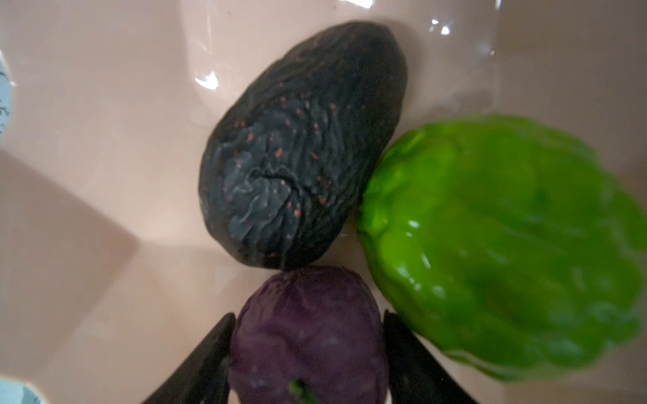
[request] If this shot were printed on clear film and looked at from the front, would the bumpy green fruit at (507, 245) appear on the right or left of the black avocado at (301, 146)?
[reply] right
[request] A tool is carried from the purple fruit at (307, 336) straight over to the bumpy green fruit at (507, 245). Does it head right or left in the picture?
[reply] right
